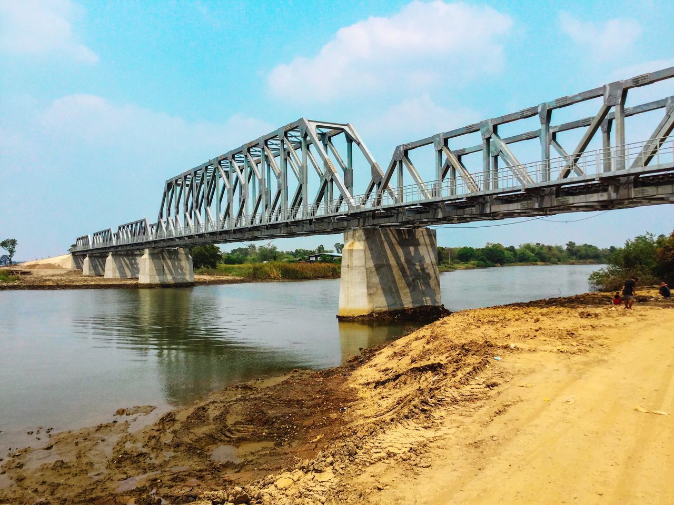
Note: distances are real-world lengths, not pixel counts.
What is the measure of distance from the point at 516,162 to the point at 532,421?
1894cm

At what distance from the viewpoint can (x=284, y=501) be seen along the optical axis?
5.70 metres

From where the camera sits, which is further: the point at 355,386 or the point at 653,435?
the point at 355,386

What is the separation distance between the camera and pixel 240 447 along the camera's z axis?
9.05m

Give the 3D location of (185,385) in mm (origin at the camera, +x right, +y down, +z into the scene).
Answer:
(-5279, 4638, 14914)

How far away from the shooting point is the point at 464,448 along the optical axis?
6199 millimetres

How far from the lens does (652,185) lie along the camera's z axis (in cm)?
1828

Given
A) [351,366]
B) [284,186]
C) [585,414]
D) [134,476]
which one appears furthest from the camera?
[284,186]

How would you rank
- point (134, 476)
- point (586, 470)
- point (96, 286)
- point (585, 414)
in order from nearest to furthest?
1. point (586, 470)
2. point (585, 414)
3. point (134, 476)
4. point (96, 286)

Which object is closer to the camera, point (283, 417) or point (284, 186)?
point (283, 417)

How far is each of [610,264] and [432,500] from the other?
43.7 metres

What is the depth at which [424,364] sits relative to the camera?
10.9 meters

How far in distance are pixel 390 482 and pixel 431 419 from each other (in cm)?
183

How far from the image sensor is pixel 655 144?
17328mm

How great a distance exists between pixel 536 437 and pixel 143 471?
705cm

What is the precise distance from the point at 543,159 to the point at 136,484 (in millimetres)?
22096

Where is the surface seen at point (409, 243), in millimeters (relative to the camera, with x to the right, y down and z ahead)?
(5634, -712, 33156)

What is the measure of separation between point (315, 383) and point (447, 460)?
7.91 m

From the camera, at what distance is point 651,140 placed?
17.3 m

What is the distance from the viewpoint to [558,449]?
585cm

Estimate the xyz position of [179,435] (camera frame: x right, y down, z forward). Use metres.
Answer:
(-3.66, 4.25, 9.97)

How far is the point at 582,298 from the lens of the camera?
71.4 ft

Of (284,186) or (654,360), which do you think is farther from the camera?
(284,186)
